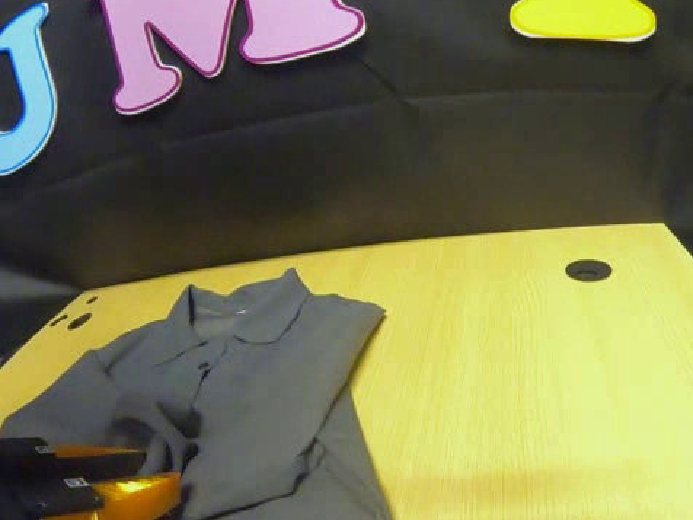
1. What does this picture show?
A gripper with orange fingers reaches toward a grey collared shirt on a light wooden table, with a black backdrop and colourful letters behind it.
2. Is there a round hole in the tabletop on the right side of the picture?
Yes, there is.
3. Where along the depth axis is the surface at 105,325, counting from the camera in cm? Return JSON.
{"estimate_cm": 74.0}
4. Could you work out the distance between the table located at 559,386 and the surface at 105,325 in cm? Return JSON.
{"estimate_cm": 72.4}
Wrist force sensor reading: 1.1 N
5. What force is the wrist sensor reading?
1.1 N
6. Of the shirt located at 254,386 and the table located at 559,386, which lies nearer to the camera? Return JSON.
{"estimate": "table"}
